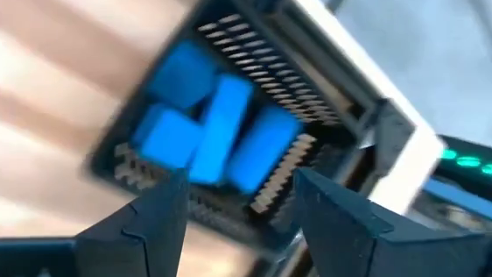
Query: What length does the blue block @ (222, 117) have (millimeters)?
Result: 74 millimeters
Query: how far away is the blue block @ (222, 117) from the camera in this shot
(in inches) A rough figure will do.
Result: 7 inches
